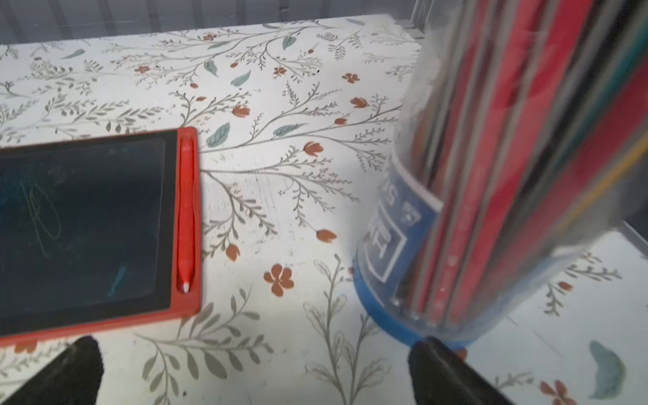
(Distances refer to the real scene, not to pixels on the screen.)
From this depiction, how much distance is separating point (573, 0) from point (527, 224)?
0.057m

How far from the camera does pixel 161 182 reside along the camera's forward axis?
0.202 metres

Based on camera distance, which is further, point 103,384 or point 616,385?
point 616,385

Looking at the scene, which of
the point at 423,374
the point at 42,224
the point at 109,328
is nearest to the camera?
the point at 423,374

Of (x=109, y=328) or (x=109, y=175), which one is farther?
(x=109, y=175)

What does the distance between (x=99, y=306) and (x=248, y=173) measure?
118 millimetres

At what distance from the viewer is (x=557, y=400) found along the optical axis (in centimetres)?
16.9

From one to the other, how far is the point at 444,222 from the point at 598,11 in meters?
0.063

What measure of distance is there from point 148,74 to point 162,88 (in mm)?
31

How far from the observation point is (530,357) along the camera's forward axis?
178 millimetres

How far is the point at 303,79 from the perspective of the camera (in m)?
0.311

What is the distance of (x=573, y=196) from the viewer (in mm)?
99

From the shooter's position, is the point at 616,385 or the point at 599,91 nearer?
the point at 599,91

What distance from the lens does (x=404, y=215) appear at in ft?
0.415

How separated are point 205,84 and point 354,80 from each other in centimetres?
14.8

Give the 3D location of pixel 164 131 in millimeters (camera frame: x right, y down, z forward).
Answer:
(-128, -52, 231)

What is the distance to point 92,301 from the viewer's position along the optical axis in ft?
0.487

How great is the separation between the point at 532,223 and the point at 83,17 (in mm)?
465

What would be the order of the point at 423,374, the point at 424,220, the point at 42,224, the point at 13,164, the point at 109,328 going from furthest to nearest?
the point at 13,164
the point at 42,224
the point at 109,328
the point at 424,220
the point at 423,374

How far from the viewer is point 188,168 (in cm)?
21.0

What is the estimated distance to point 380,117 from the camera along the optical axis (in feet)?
0.946

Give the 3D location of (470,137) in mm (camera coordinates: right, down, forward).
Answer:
(39, -17, 98)

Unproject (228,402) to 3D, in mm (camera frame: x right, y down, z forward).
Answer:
(-43, 80, 139)
